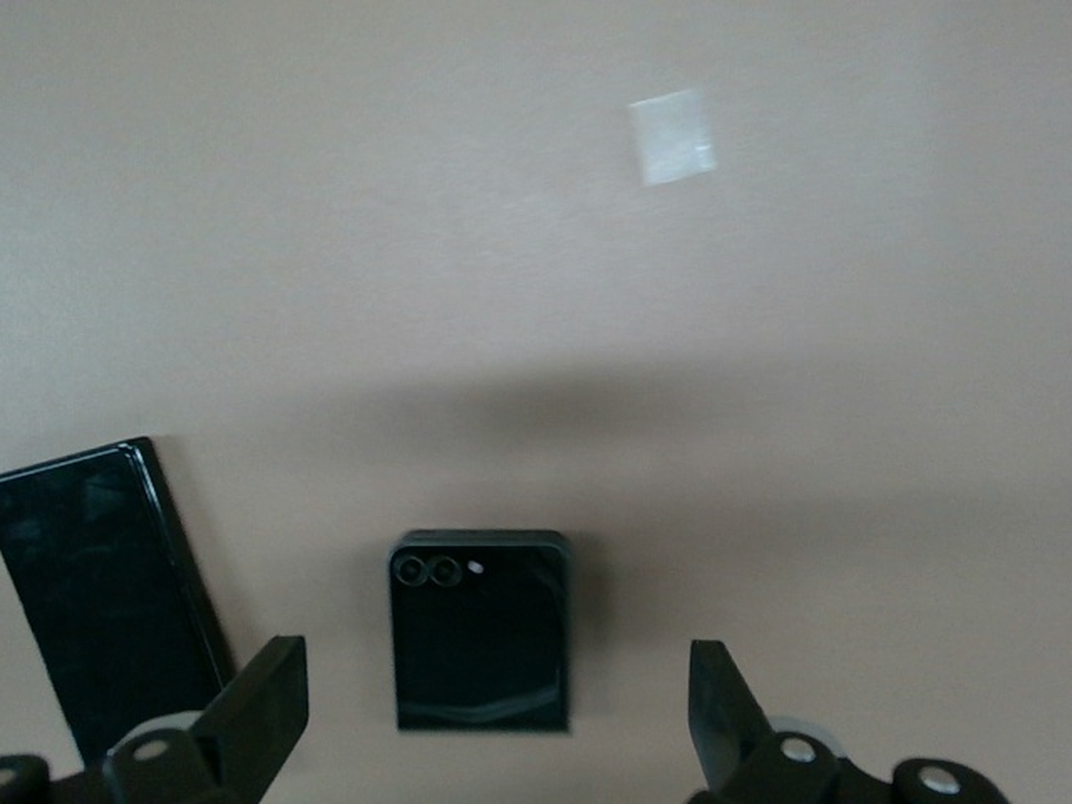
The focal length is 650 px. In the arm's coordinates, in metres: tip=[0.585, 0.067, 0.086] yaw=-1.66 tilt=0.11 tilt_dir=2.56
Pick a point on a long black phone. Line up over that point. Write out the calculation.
Long black phone: at (104, 592)
Spot straight below the gripper: (522, 547)
Error right in the image ≈ -0.173 m
Error up in the image ≈ -0.028 m
Image right, in the arm's axes = (cos(yaw), sin(yaw)) = (cos(-1.66), sin(-1.66)) = (-0.089, -0.996)
Image up, in the arm's axes = (-sin(yaw), cos(yaw)) = (0.996, -0.089)
Move = error right × image right + error up × image up = -0.173 × (-0.089, -0.996) + (-0.028) × (0.996, -0.089) = (-0.012, 0.175) m
New position = tip + move = (0.585, 0.067) + (-0.012, 0.175) = (0.573, 0.242) m
Length of the move = √((-0.012)² + 0.175²) = 0.175 m
Lined up to begin with (within 0.02 m)? 0.175 ≥ 0.02, so no
